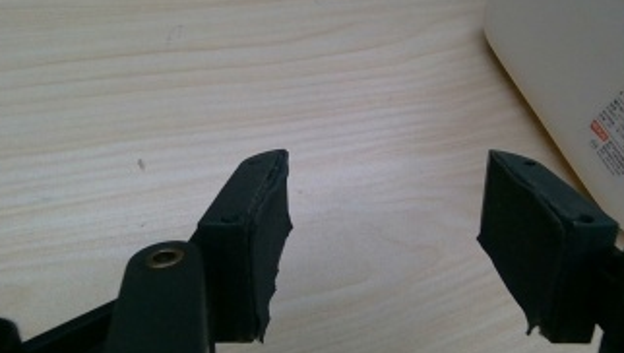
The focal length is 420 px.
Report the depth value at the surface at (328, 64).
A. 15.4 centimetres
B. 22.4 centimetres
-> B. 22.4 centimetres
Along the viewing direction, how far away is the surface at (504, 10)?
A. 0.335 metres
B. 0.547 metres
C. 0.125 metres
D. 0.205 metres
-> D. 0.205 metres
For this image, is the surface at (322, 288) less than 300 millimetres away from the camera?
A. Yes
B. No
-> A. Yes
